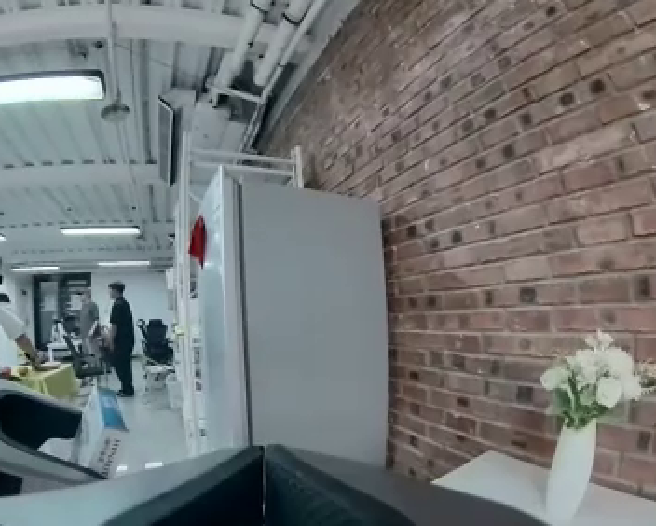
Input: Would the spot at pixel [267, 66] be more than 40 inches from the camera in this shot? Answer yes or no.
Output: yes
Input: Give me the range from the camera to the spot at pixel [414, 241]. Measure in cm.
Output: 95.3
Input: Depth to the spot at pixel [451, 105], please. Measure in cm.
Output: 82.6
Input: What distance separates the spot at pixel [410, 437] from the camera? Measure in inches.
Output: 34.3
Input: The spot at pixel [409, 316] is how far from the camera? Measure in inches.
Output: 37.5
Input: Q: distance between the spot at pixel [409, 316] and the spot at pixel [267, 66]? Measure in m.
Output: 1.508
